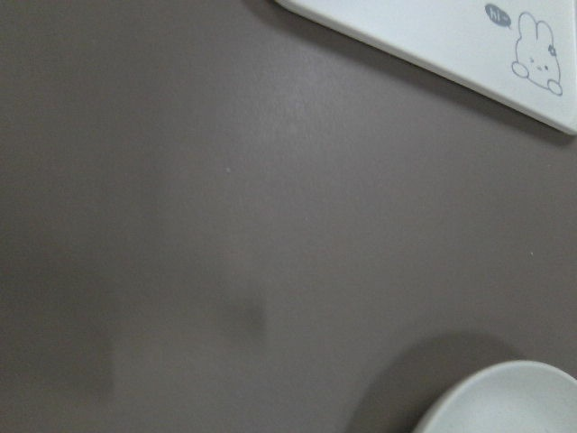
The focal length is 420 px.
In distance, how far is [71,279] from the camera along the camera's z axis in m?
0.174

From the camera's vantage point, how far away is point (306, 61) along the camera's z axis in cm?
24.2

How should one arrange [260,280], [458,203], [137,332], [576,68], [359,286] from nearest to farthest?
[137,332]
[260,280]
[359,286]
[458,203]
[576,68]

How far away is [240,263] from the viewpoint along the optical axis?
206mm

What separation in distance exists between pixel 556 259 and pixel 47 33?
1.132 feet

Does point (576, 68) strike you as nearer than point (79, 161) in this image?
No

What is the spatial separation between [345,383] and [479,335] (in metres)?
0.101

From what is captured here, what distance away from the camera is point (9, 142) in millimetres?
173

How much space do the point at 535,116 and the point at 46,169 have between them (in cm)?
32.6

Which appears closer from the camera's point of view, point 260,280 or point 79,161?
point 79,161

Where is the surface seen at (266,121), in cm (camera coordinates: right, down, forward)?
(-1.2, -5.2, 22.5)

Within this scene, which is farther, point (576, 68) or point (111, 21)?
point (576, 68)

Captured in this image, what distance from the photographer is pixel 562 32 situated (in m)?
0.354

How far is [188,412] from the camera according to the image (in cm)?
18.5

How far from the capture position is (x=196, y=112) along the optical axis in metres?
0.209

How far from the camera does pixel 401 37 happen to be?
272mm

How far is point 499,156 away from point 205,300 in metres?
0.230

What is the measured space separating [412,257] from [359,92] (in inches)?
4.12

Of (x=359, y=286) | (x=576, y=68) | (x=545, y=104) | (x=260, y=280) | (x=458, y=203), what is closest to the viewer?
(x=260, y=280)

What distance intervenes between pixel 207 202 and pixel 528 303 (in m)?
0.229

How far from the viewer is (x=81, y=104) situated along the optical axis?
18.8cm

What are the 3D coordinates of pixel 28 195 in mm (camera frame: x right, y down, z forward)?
(-108, -10, 173)

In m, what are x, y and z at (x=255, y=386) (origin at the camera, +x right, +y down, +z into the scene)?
(-0.016, 0.079, 0.199)
